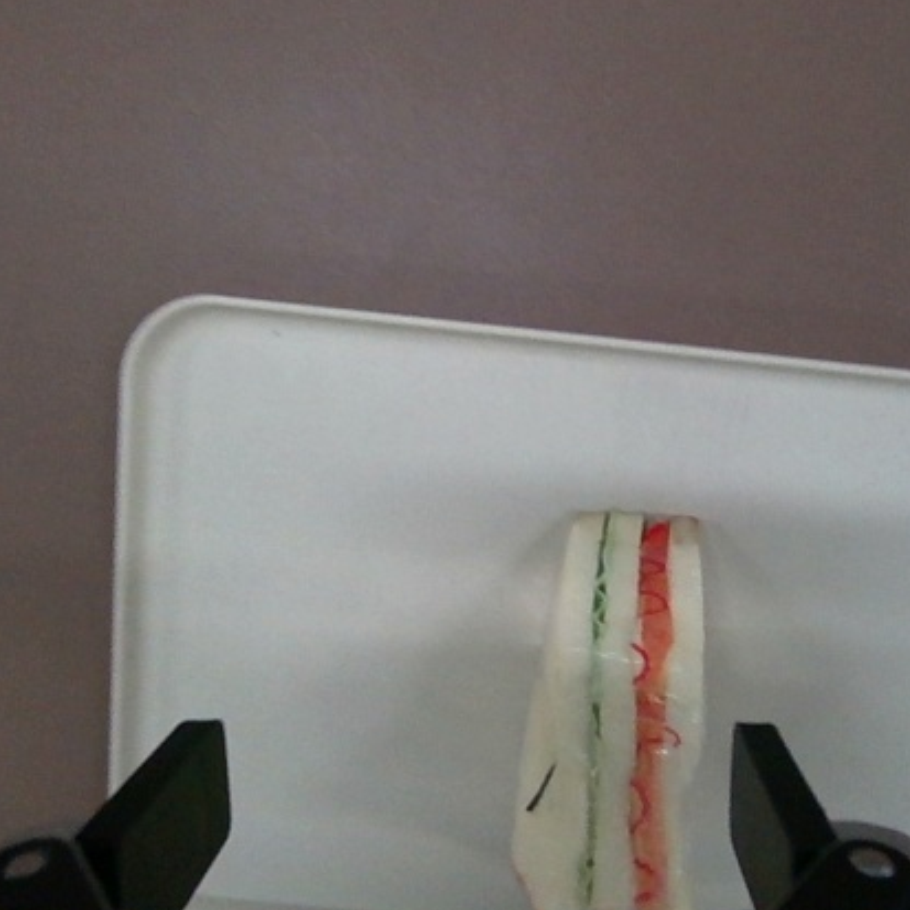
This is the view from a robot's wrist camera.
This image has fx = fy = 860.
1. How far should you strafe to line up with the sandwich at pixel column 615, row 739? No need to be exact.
3 centimetres to the right
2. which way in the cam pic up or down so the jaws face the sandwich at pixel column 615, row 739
Down
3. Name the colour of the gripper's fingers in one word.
Black
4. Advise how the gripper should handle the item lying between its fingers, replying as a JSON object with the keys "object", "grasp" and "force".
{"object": "sandwich", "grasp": "close the fingers on its two long outer sides", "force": "gentle, to avoid squashing it"}
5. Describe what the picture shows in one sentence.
A sandwich with green and red fillings, possibly a toy one, lies on a white tray between two dark gripper fingers, with a brownish surface behind the tray.
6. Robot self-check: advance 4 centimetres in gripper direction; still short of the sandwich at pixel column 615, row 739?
Yes
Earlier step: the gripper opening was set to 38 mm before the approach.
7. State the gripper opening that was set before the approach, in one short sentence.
The gripper opening was set to 38 mm.
